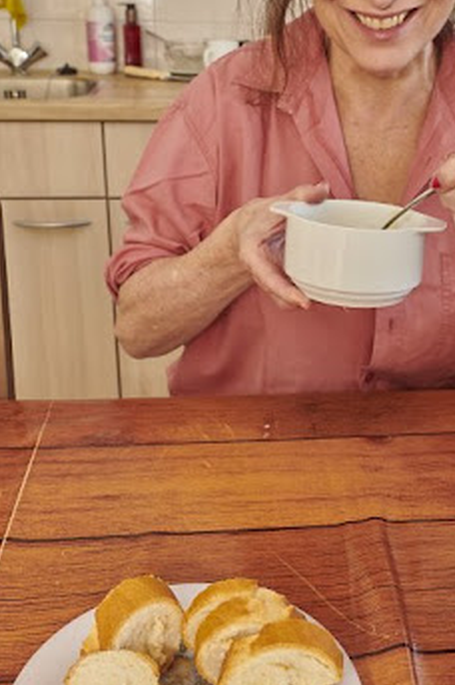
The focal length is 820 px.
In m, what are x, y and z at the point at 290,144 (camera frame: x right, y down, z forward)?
(0.09, -0.27, 1.10)

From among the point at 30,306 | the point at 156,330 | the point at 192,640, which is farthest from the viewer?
the point at 30,306

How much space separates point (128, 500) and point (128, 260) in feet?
1.29

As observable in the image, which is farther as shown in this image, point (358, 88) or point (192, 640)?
point (358, 88)

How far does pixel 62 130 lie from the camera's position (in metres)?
2.02

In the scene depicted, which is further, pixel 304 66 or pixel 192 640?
pixel 304 66

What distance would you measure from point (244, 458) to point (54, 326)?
156 cm

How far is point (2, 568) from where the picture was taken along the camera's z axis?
2.20 ft

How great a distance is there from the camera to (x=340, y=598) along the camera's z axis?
633 mm

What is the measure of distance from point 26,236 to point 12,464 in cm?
144

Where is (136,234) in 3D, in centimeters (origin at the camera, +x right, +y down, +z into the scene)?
(-12, -14, 107)

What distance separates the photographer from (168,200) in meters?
1.09

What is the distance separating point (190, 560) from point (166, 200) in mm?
554

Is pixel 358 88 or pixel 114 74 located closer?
pixel 358 88

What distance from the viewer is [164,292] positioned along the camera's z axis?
100cm

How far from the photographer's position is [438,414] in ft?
2.87

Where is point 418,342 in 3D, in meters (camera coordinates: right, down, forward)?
(0.25, 0.00, 1.07)

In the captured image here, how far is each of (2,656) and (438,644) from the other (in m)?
0.30

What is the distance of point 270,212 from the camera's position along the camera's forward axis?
0.86 metres

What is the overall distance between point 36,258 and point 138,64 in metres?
0.77

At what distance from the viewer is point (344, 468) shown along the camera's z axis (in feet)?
2.57

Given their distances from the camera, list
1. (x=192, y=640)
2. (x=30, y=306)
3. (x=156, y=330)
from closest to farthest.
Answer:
(x=192, y=640) → (x=156, y=330) → (x=30, y=306)

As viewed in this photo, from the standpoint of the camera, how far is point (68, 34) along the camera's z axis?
2.55m
